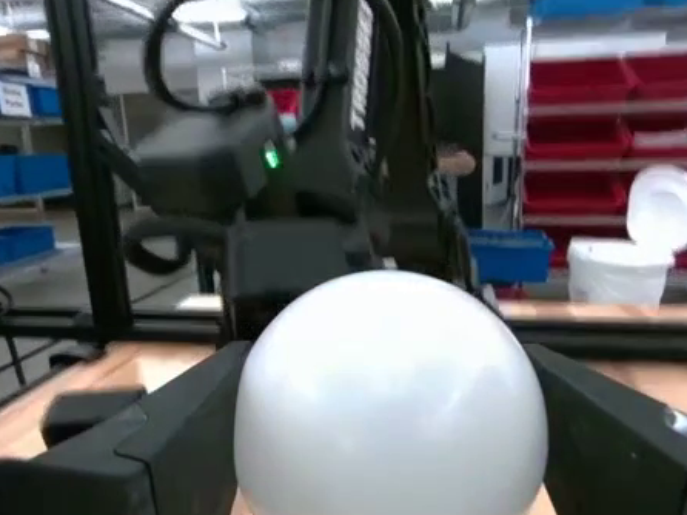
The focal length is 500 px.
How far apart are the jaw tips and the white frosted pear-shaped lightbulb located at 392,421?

Around 3.2 cm.

